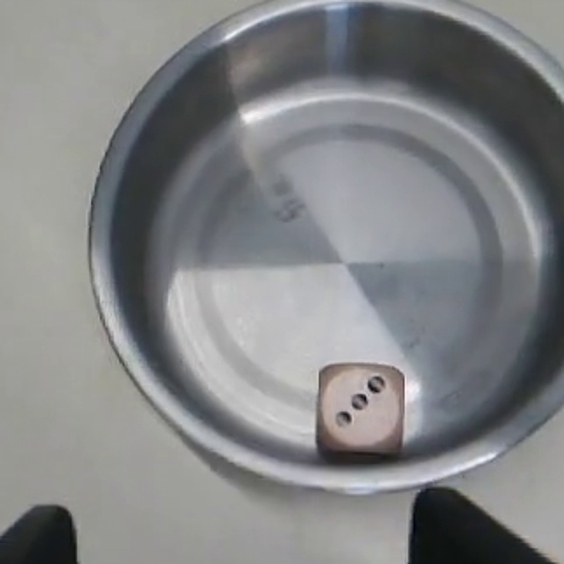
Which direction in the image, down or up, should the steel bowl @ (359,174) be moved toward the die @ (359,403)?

down

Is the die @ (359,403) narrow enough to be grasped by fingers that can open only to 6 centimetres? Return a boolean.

true

